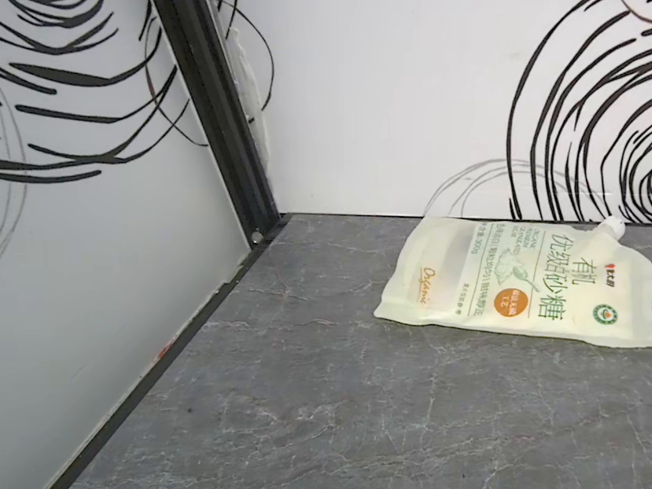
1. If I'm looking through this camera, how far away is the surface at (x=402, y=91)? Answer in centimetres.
52 cm
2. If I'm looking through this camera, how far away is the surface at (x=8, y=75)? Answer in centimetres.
43 cm
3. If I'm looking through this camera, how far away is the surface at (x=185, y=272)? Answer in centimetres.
55 cm
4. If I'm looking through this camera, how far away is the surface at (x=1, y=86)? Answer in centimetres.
42 cm
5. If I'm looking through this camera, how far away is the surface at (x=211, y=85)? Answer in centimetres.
55 cm
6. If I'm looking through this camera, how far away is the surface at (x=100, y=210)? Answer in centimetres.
48 cm
